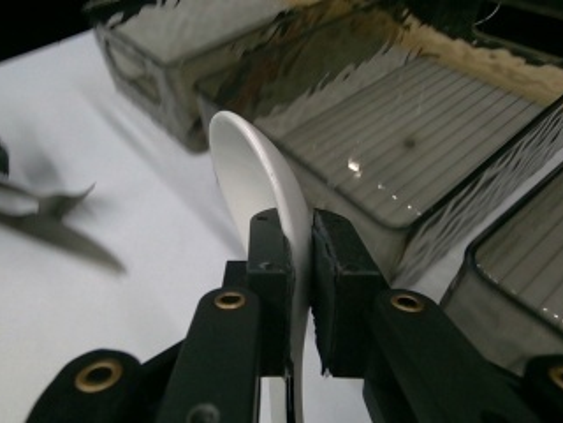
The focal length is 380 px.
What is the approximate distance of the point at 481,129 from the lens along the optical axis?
300mm

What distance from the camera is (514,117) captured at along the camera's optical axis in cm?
30.9

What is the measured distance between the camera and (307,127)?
0.31 meters

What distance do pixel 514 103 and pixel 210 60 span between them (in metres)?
0.25

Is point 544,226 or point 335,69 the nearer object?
point 544,226

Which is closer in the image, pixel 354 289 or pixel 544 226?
pixel 354 289

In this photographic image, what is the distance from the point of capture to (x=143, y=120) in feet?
1.09

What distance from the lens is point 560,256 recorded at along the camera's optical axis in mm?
224

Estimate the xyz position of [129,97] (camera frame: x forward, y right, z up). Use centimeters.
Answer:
(34.6, -14.2, 10.5)

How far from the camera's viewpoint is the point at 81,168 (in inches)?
11.72

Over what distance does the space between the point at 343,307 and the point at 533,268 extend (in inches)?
7.63

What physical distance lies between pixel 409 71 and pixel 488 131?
0.10m

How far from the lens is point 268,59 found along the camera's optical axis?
0.830 feet

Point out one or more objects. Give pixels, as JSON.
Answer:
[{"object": "white spoon", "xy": [261, 182]}]

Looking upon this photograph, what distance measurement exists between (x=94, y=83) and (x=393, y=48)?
29.3cm

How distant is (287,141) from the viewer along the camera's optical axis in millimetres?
302

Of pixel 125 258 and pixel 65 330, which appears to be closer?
pixel 65 330

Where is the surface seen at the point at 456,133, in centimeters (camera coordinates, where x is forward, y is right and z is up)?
(29.8, 13.2, 6.0)
